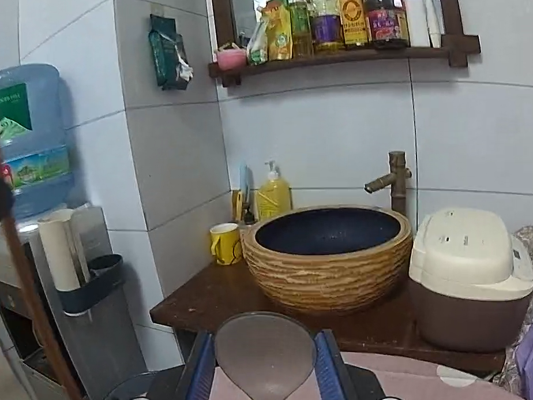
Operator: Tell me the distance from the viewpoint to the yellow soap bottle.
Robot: 1033 mm
